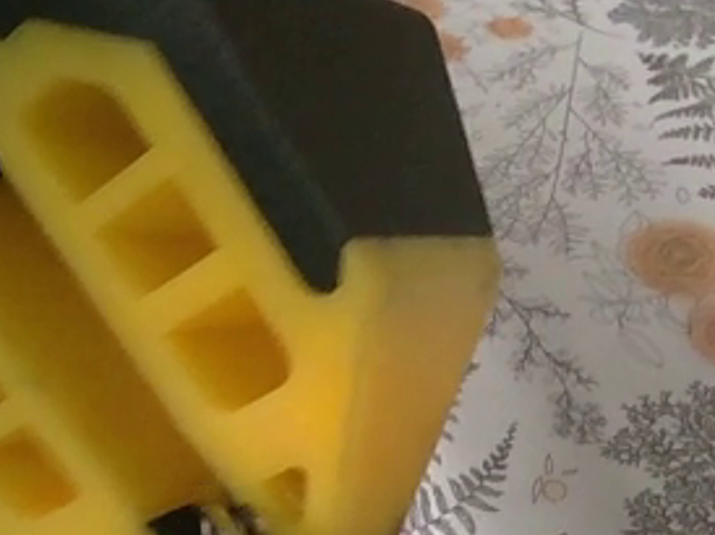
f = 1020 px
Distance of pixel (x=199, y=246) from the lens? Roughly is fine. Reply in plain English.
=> From where the picture was taken, pixel (x=199, y=246) is about 10 cm away.
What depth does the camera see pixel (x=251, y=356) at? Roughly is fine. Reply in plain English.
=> Relative to the camera, pixel (x=251, y=356) sits at a depth of 10 cm.
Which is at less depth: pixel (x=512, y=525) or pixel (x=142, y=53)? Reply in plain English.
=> Comparing pixel (x=512, y=525) and pixel (x=142, y=53), the smaller distance from the camera belongs to pixel (x=142, y=53).
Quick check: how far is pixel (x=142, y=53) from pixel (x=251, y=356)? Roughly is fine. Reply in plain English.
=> The actual distance between pixel (x=142, y=53) and pixel (x=251, y=356) is close to 3 cm.
